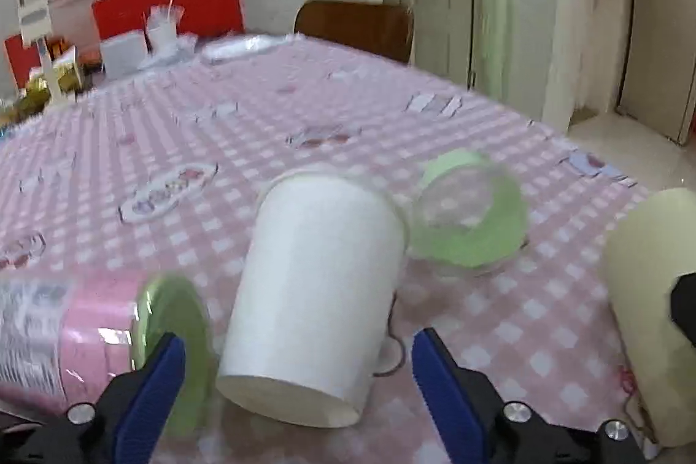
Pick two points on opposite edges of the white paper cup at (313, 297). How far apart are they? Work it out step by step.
Real span ≈ 5.5 cm
Opposite edges: (241, 279), (387, 317)
Span in the image = √((387 - 241)² + (317 - 279)²) = 151 px
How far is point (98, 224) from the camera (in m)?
0.271
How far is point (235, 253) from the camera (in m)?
0.229
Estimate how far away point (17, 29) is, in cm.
79.4
